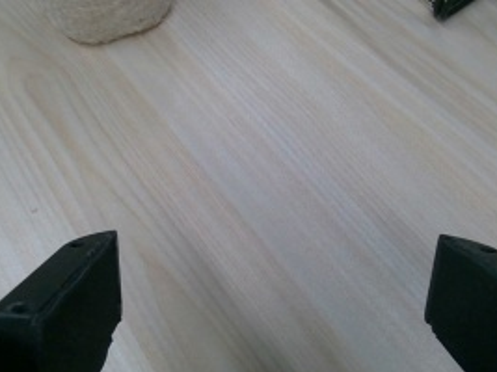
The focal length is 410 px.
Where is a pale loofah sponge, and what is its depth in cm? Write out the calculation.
Pixel: (94, 21)
Edge pixels: (53, 22), (159, 22)
Size in pixels = 159 − 53 = 106 px
True size ≈ 5.1 cm
Depth = focal length × true size / size in pixels = 410 × 5.1 / 106 = 19.7 cm
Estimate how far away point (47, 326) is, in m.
0.064
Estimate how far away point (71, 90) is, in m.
0.180
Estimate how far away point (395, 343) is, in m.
0.141
